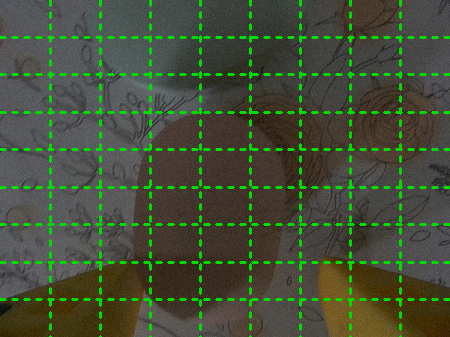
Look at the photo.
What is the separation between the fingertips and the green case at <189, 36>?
about 2.9 inches

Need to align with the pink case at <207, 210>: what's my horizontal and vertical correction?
0.2 inches left, 1.3 inches up

